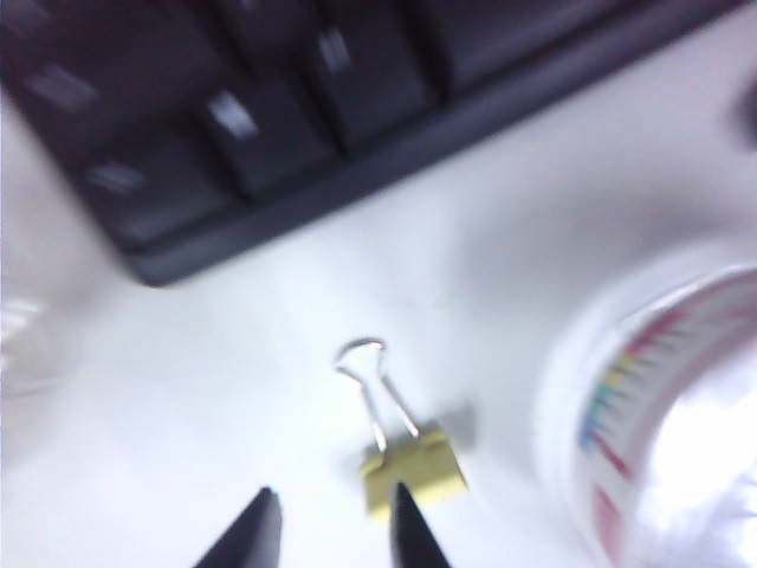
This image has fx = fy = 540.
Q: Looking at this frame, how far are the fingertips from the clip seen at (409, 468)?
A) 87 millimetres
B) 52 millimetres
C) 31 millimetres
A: B)
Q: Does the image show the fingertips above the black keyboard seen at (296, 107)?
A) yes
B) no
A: B)
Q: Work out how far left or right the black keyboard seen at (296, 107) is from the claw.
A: Left 10 millimetres
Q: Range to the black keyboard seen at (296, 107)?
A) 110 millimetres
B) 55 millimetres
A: A)
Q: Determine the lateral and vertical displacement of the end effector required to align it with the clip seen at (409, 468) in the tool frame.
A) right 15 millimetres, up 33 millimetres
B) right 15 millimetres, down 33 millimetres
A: B)
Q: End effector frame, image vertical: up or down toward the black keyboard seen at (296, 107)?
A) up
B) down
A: A)
